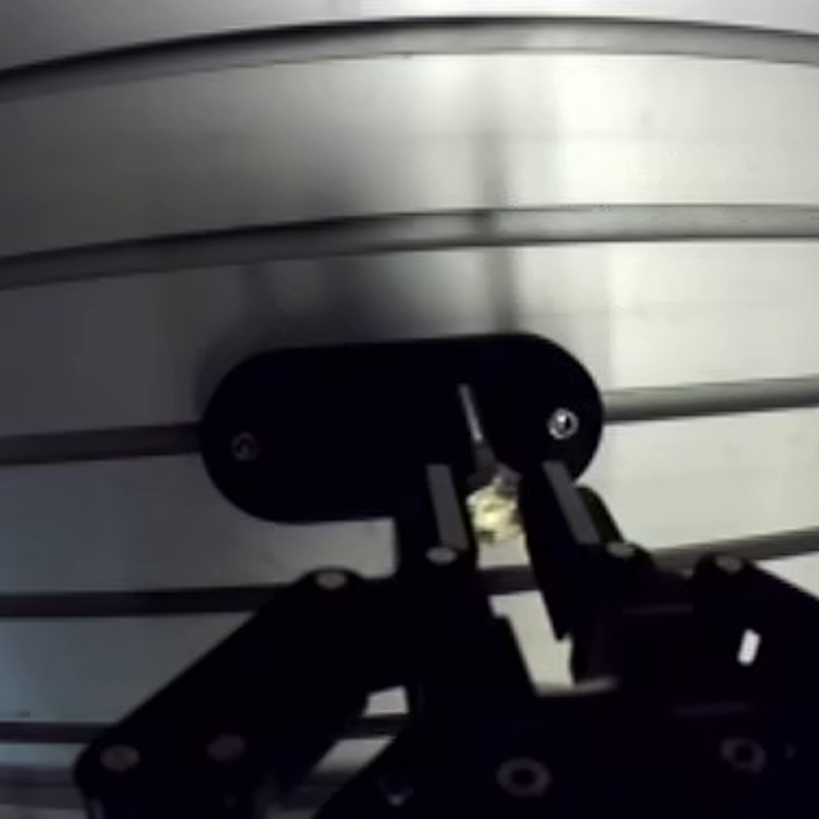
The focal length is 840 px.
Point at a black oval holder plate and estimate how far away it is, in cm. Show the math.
Pixel: (329, 419)
Endpoints: (200, 442), (602, 414)
Span in pixels = sqrt((602 - 200)^2 + (442 - 414)^2) = 403 px
Actual span ≈ 10.4 cm
Depth = focal length * actual span / span in pixels = 840 * 10.4 / 403 = 21.7 cm
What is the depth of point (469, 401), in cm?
20.6
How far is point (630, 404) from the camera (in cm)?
22.4
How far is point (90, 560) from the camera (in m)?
0.232
